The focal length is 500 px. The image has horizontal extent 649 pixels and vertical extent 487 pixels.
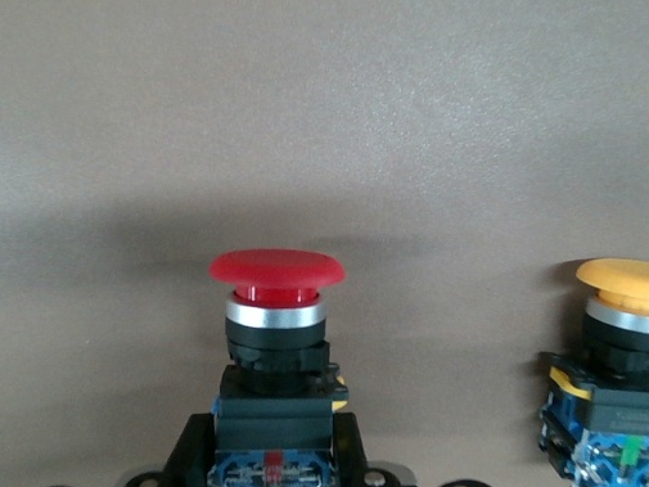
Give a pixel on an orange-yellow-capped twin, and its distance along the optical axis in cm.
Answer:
[629, 384], 16.1 cm

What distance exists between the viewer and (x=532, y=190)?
0.176 m

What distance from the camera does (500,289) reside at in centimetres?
18.0

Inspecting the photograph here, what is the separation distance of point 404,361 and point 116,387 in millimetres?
108

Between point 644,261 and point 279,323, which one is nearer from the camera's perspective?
point 279,323

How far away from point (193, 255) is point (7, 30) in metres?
0.098

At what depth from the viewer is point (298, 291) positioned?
13.7 cm

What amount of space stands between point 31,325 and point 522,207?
183 millimetres

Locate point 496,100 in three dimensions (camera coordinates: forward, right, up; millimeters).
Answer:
(171, 58, 48)

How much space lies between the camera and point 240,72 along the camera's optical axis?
0.168m

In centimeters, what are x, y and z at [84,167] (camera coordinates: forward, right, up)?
(17.1, -8.4, 2.7)

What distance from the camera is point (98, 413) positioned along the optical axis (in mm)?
184

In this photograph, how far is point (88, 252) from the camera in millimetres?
175

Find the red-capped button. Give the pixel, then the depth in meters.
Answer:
(274, 334), 0.133 meters

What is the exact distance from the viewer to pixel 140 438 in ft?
0.610

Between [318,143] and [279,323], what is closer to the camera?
[279,323]

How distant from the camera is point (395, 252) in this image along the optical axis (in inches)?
7.00

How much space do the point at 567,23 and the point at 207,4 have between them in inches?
4.69

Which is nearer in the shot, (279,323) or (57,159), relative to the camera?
(279,323)
